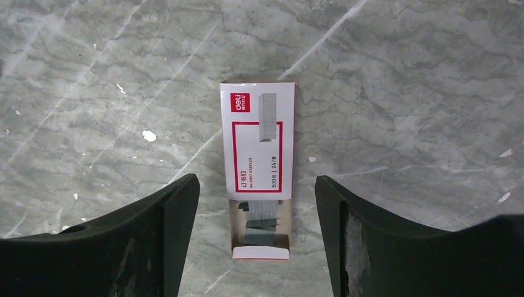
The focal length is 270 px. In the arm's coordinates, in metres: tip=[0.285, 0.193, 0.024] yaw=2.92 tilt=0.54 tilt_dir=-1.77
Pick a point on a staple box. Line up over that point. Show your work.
Staple box: pixel (258, 139)
Where the gripper would land: (256, 177)
Error right in the image ≈ 0.001 m
Error up in the image ≈ 0.023 m
Image right, in the arm's axes = (cos(yaw), sin(yaw)) = (cos(2.92), sin(2.92)) = (-0.976, 0.220)
Image up, in the arm's axes = (-sin(yaw), cos(yaw)) = (-0.220, -0.976)
Move = error right * image right + error up * image up = 0.001 * (-0.976, 0.220) + 0.023 * (-0.220, -0.976) = (-0.006, -0.022) m
New position = tip + move = (0.285, 0.193) + (-0.006, -0.022) = (0.279, 0.171) m
Distance to move = sqrt((-0.006)^2 + (-0.022)^2) = 0.023 m
Lined up before the move (within 0.02 m)? 0.023 >= 0.02, so no
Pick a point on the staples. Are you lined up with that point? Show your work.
Staples: pixel (259, 216)
Where the gripper would land: (256, 177)
Error right in the image ≈ 0.001 m
Error up in the image ≈ -0.032 m
Image right, in the arm's axes = (cos(yaw), sin(yaw)) = (cos(2.92), sin(2.92)) = (-0.976, 0.220)
Image up, in the arm's axes = (-sin(yaw), cos(yaw)) = (-0.220, -0.976)
Move = error right * image right + error up * image up = 0.001 * (-0.976, 0.220) + (-0.032) * (-0.220, -0.976) = (0.006, 0.031) m
New position = tip + move = (0.285, 0.193) + (0.006, 0.031) = (0.291, 0.224) m
Distance to move = sqrt(0.006^2 + 0.031^2) = 0.032 m
Lined up (within 0.02 m)? 0.032 >= 0.02, so no
